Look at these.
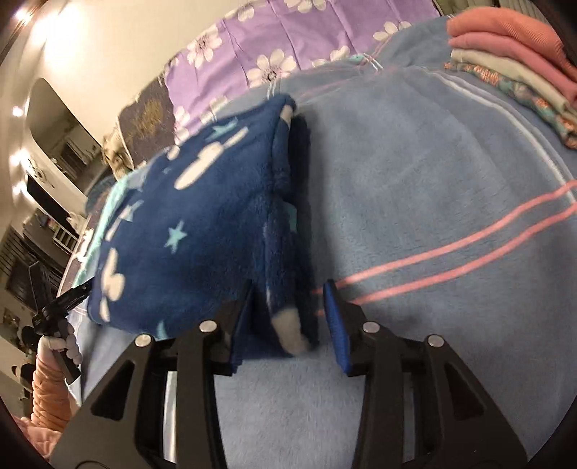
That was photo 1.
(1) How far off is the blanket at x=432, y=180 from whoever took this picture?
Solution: 0.107 metres.
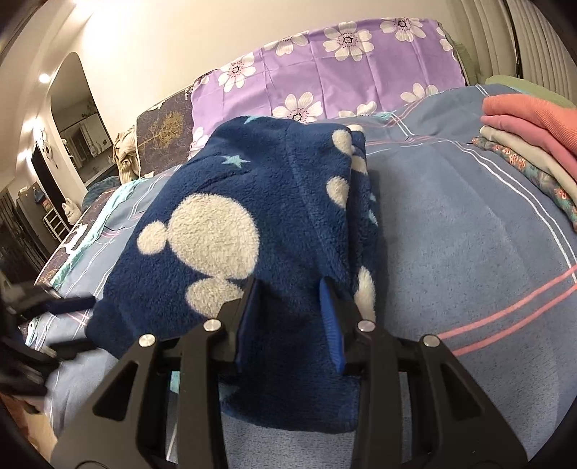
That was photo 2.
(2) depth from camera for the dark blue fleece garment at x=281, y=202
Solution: 0.140 metres.
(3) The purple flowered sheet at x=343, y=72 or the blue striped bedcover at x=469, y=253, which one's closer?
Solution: The blue striped bedcover.
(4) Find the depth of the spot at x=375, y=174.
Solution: 0.248 metres.
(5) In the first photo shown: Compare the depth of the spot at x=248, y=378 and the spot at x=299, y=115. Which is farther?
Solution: The spot at x=299, y=115.
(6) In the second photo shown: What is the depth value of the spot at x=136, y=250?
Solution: 0.126 metres.
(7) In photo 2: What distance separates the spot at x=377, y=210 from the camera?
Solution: 0.199 metres.
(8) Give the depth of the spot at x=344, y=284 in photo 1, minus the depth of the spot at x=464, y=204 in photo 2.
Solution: -0.047 metres.
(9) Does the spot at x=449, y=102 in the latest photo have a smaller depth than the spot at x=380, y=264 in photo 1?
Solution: No.
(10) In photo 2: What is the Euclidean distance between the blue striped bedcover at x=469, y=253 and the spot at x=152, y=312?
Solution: 0.215 metres.
